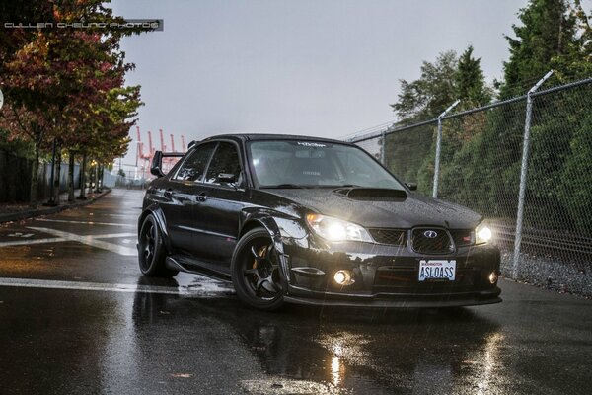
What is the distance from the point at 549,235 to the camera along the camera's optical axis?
12.6 metres

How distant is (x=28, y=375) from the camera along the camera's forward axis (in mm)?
4000

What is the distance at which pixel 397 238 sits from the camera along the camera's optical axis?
231 inches

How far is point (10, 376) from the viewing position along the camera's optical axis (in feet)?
13.0

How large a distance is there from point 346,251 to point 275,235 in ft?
2.19

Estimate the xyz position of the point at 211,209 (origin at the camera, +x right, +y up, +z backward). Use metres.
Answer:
(-0.82, -0.12, -7.13)

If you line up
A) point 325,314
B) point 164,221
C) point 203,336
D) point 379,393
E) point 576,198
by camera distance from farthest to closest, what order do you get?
point 576,198 → point 164,221 → point 325,314 → point 203,336 → point 379,393

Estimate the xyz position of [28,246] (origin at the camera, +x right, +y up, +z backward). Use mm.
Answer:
(-3977, -725, -10961)

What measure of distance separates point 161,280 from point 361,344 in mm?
3519

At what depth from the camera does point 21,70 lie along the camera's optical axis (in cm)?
1630

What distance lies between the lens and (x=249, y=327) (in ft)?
18.4

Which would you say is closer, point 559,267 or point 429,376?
point 429,376

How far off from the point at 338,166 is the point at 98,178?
4772 cm

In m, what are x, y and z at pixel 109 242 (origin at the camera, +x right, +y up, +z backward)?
(-3.14, -0.75, -12.40)

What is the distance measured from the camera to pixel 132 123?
42219mm

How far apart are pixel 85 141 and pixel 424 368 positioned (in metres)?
25.7

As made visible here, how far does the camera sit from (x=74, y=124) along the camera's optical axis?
24922mm

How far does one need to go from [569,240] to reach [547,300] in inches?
182

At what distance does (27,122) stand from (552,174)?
2097 cm

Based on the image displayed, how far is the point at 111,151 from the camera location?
154 feet

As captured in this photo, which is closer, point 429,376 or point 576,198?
point 429,376

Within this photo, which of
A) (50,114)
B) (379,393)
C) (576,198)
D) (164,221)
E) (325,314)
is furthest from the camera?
(50,114)
